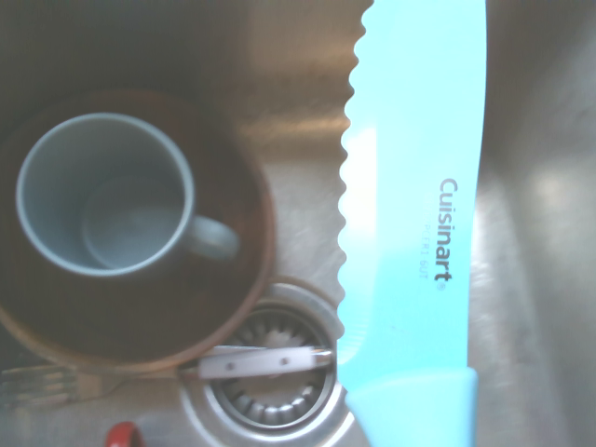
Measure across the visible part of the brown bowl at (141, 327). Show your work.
Real size ≈ 16.7 cm
Edge pixels: (137, 90), (137, 372)
Size in the image = 372 − 90 = 282 px
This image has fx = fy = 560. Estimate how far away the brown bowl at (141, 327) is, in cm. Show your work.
Depth = focal length × real size / size in the image = 560 × 16.7 / 282 = 33.2 cm
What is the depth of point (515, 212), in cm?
38.7
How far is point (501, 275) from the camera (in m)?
0.393
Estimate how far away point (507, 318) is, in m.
0.386
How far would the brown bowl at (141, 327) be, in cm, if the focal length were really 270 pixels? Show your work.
Depth = focal length × real size / size in the image = 270 × 16.7 / 282 = 16.0 cm
